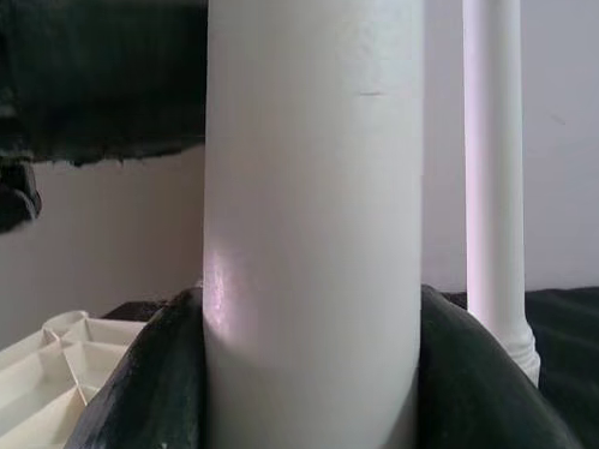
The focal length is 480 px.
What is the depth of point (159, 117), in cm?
8.6
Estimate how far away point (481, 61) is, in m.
0.26
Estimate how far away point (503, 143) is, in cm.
26.8
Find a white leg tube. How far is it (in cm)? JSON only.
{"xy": [491, 4], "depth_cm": 25.1}
